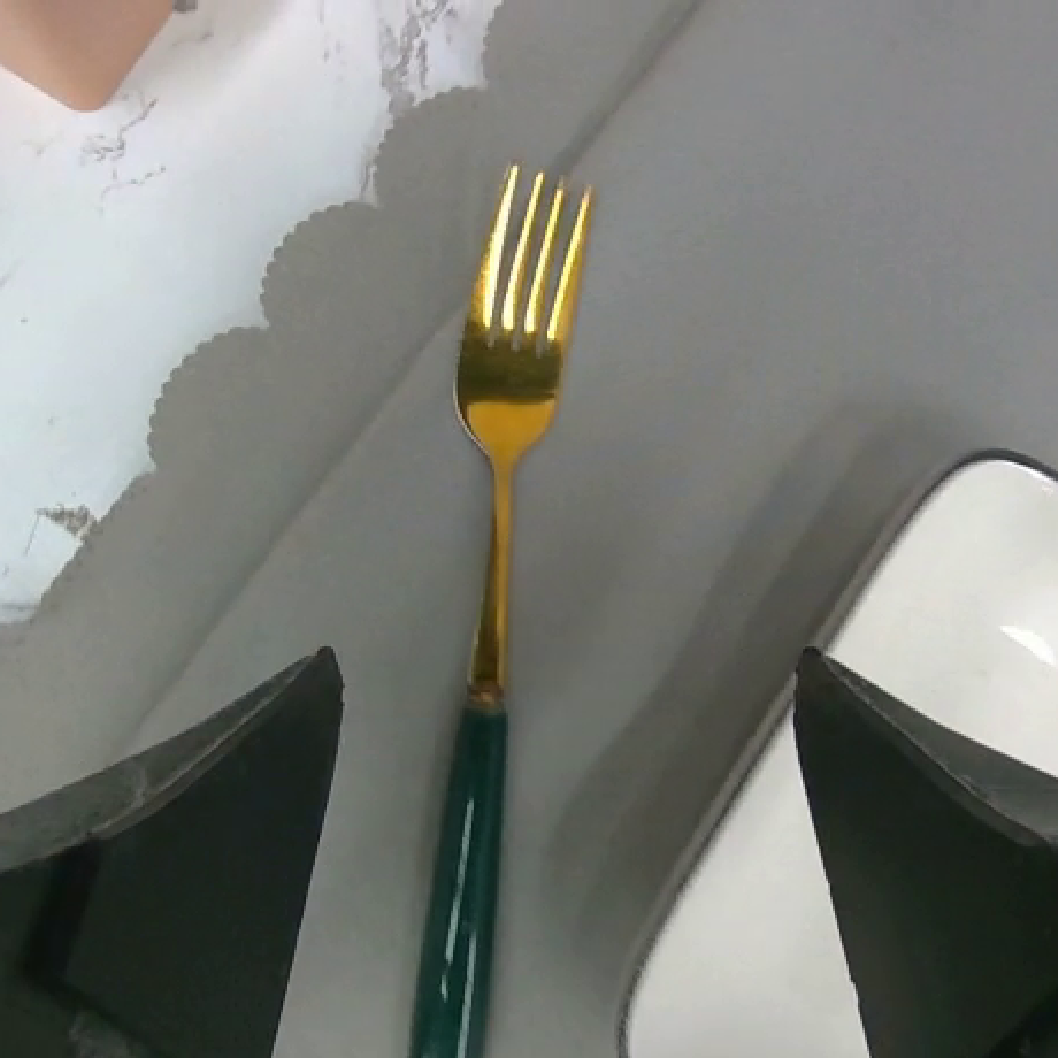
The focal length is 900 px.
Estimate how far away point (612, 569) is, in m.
0.198
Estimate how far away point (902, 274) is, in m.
0.217
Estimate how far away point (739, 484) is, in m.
0.205
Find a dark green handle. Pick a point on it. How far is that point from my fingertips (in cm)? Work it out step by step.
Where the fingertips would meet: pixel (566, 679), depth ≈ 14.9 cm
Dark green handle: pixel (451, 1006), depth ≈ 18.0 cm
Ahead = object depth - fingertip depth = 18.0 - 14.9 = 3.1 cm
Right of the fingertips ≈ -2.3 cm
Down from the fingertips ≈ 7.0 cm
Total distance = √(ahead² + right² + down²) = √(3.1² + (-2.3)² + 7.0²) = 8.0 cm
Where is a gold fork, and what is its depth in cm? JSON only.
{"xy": [514, 346], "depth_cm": 19.4}
